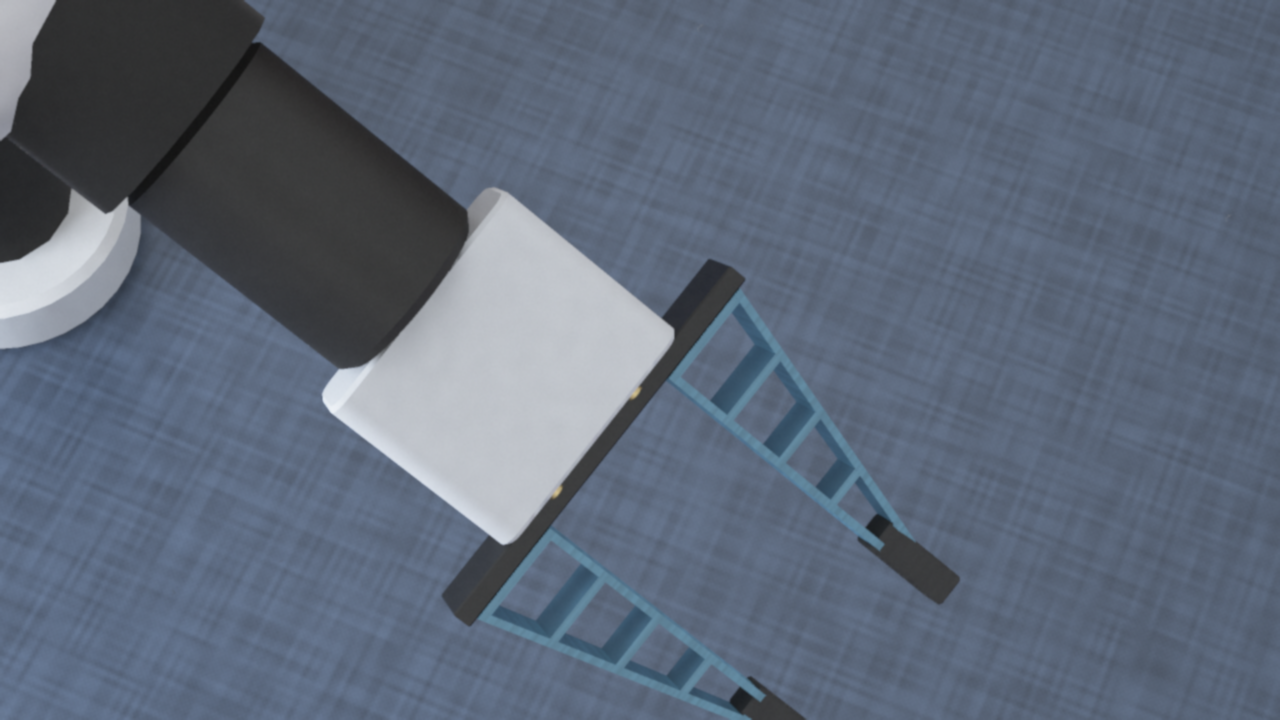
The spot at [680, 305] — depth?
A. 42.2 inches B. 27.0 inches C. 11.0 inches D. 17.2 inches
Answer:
B. 27.0 inches
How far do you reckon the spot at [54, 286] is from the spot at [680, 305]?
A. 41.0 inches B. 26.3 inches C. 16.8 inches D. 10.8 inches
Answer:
C. 16.8 inches
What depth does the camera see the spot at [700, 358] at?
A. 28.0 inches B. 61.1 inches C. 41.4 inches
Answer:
C. 41.4 inches
